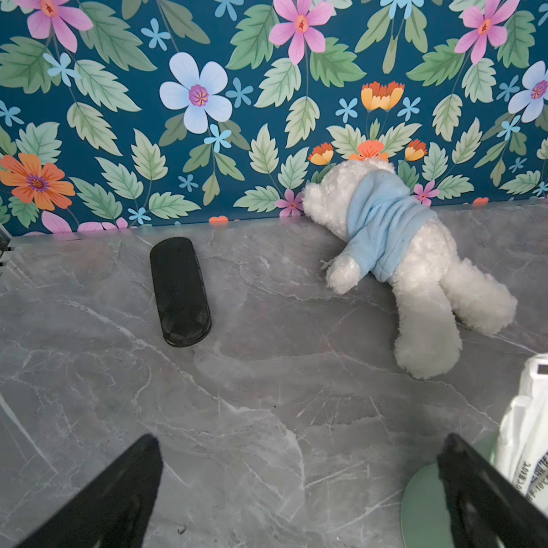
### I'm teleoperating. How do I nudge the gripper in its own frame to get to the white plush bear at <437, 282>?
Right 0.162 metres, down 0.089 metres and forward 0.270 metres

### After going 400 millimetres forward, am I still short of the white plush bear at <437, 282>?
No

